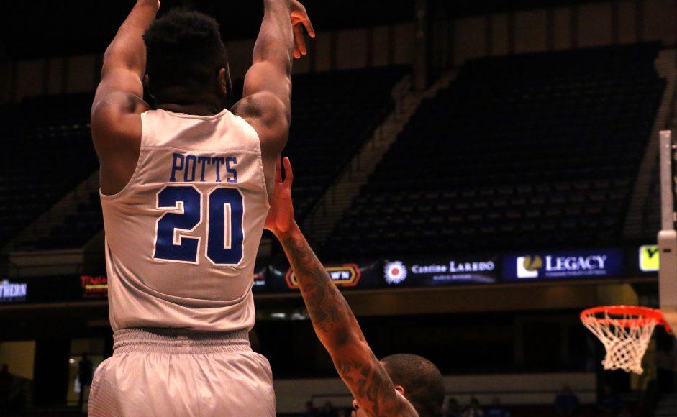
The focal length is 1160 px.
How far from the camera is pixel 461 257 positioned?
60.7 ft

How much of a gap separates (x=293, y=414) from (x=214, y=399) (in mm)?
19552

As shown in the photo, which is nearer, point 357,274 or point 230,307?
point 230,307

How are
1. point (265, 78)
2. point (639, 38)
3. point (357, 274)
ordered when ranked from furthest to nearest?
point (639, 38) → point (357, 274) → point (265, 78)

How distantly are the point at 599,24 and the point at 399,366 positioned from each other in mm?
23449

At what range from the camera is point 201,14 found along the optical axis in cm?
257

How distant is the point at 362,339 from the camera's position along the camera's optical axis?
298 cm

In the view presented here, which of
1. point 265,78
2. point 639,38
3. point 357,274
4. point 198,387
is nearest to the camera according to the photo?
point 198,387

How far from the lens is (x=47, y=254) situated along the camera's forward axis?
2115 cm

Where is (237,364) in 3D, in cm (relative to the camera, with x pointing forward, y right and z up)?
(241, -21, -32)

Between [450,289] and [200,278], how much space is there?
16.8m

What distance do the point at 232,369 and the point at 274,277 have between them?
664 inches

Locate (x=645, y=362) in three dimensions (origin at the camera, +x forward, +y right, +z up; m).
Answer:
(21.38, 5.61, -2.82)

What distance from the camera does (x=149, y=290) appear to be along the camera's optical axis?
2372 mm

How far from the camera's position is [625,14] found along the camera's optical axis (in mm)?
25410

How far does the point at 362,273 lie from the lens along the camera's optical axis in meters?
18.8

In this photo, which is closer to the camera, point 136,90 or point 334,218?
point 136,90

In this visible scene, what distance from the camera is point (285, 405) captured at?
71.2 feet

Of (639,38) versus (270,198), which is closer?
(270,198)

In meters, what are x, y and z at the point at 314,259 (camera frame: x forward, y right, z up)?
(2.88, -0.06, -0.13)

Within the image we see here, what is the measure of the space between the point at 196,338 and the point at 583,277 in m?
15.9

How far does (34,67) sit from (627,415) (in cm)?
1787

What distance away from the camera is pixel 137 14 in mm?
2719
